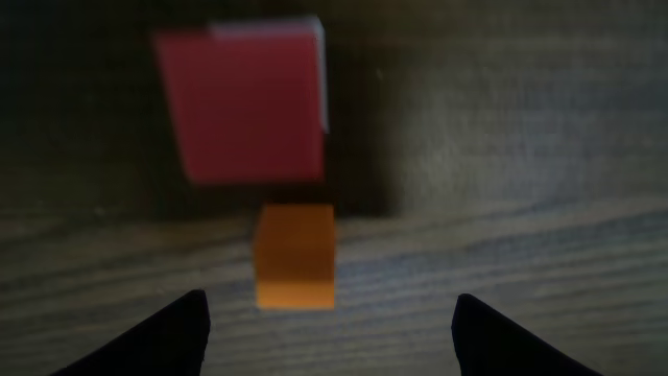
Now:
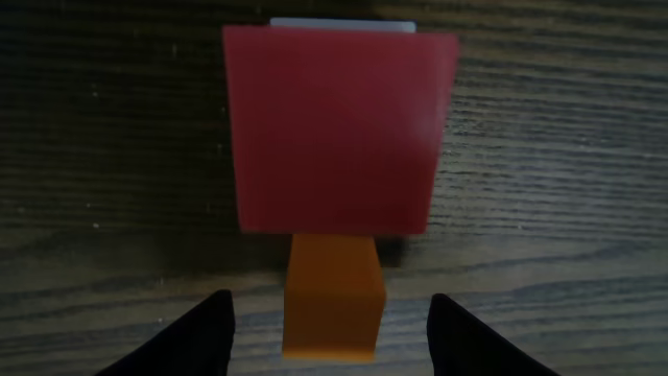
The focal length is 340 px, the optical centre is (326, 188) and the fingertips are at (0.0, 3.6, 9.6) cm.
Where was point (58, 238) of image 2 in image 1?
[70, 223]
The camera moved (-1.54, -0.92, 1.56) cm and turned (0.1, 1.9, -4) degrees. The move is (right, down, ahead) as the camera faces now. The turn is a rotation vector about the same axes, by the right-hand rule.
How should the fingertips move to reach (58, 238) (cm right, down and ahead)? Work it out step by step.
In image 1: (70, 223)
Lens distortion: small
Without the rotation = (70, 223) rotated by (-0.1, -1.9, 4) degrees = (50, 206)
Parallax in y = 206 - 238 = -32 px
Pixels from centre = 206 - 188 = 18 px
Depth = (focal length * move down - pixels from centre * move ahead) / parallax = (340 * (-0.92) - 18 * 1.56) / (-32) = (-312.8 - 28.08) / (-32) = -340.88 / (-32) = 10.7 cm
Right of the camera = (x - centre x) * depth / focal length = (58 - 326) * 10.7 / 340 = -8.4 cm
Down from the camera = (y - centre y) * depth / focal length = (238 - 188) * 10.7 / 340 = 1.6 cm
Offset = (right, down, depth) - fingertips = (-8.4, 1.6, 10.7) - (0.0, 3.6, 9.6) = (-8.4, -2.0, 1.1) cm
Between the fingers? no
